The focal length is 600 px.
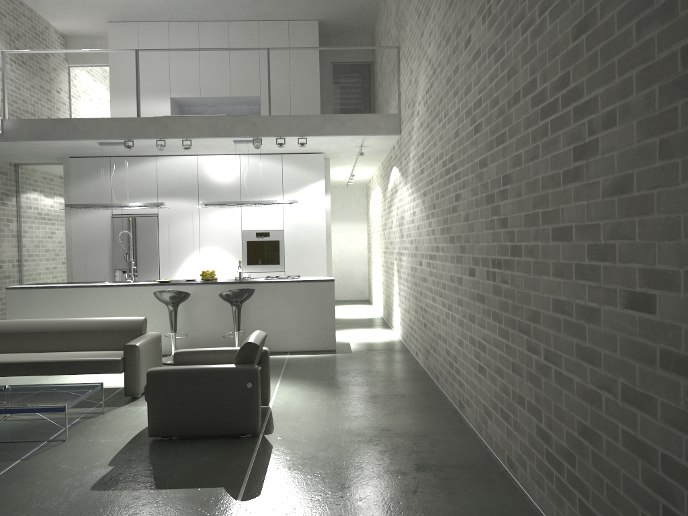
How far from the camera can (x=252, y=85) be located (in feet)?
39.3

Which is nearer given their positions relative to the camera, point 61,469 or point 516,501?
point 516,501

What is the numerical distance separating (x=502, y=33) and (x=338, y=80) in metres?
9.63

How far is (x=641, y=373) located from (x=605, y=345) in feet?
0.91

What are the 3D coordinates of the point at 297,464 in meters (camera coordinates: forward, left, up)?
(3.92, 0.30, -1.36)

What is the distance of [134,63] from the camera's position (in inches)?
469

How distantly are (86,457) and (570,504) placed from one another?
3.17 m

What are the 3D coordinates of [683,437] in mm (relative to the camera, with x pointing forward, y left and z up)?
(1884, -1074, -568)

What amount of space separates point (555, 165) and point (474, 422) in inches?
95.3

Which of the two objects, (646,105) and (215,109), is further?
(215,109)

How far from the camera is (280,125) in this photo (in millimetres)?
8427

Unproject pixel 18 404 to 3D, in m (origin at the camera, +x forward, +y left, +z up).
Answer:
(4.60, 2.51, -1.13)

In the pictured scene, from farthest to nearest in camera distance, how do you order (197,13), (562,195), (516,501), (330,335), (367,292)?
(367,292)
(197,13)
(330,335)
(516,501)
(562,195)

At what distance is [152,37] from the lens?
1191 centimetres

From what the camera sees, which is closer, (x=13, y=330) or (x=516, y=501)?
(x=516, y=501)

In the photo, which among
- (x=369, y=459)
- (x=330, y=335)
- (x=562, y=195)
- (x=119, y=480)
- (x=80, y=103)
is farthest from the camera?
(x=80, y=103)

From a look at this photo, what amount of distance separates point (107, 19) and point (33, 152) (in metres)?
3.88

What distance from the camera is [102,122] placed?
27.4ft

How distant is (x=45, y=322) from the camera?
636 centimetres

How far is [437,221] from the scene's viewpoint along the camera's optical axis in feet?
19.3

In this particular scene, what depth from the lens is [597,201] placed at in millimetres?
2440

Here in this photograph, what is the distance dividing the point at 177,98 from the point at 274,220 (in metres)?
4.00

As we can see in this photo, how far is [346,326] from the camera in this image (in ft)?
34.6
